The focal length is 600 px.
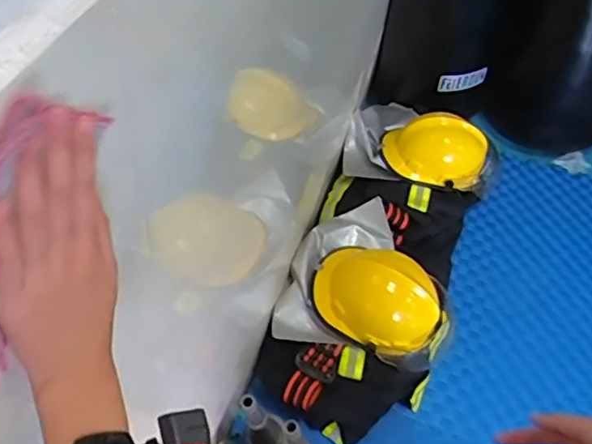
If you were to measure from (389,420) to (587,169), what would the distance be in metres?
1.127

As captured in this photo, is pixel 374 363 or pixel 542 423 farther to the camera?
pixel 374 363

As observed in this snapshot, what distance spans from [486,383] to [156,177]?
110.3cm

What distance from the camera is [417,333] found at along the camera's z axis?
138.2 centimetres

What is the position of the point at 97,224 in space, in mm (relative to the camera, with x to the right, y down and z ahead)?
(-126, 2, 370)

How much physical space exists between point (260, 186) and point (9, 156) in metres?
1.337

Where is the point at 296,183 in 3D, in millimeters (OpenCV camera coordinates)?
(-2, -108, 1678)

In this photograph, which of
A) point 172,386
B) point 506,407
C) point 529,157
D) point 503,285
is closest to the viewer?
point 172,386

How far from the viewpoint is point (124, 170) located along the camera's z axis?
1863mm

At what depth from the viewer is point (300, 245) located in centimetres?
157.0

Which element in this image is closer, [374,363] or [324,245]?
[374,363]

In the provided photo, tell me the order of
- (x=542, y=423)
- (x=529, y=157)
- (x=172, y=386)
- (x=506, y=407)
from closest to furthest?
(x=542, y=423)
(x=172, y=386)
(x=506, y=407)
(x=529, y=157)

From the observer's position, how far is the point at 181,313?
138.4cm

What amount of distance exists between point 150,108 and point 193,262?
0.695 metres

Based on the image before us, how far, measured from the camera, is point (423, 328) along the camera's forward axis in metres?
1.374

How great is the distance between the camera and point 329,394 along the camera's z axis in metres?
1.373

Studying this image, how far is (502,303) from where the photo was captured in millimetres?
1638

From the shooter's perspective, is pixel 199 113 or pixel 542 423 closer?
pixel 542 423

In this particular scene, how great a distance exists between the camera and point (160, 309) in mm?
1380

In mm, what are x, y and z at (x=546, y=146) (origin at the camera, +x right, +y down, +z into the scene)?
(821, -252, 2048)

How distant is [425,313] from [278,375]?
35.5cm

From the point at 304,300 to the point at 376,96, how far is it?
3.262 ft

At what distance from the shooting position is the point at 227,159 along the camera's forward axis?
183.6 cm
